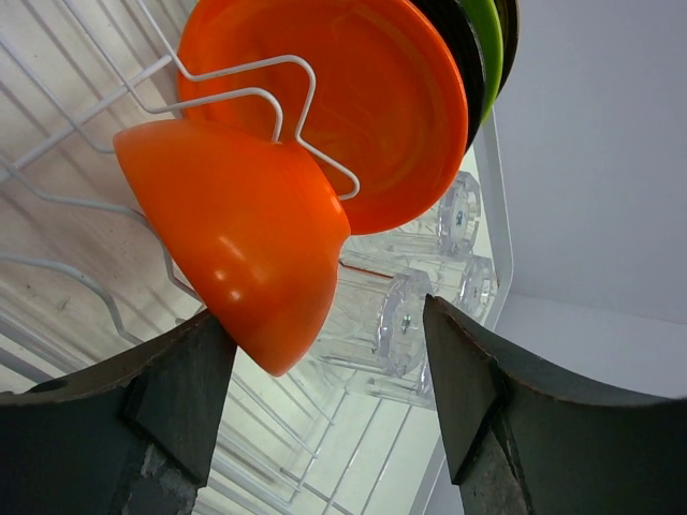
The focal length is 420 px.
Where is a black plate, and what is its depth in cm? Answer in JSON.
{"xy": [473, 75], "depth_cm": 18.7}
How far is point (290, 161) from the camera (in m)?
0.13
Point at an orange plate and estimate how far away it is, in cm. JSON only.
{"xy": [390, 106], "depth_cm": 19.4}
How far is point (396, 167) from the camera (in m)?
0.22
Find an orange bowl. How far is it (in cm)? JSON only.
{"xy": [244, 209], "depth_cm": 11.2}
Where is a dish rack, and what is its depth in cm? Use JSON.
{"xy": [91, 287], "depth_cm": 20.3}
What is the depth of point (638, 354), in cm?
71.2
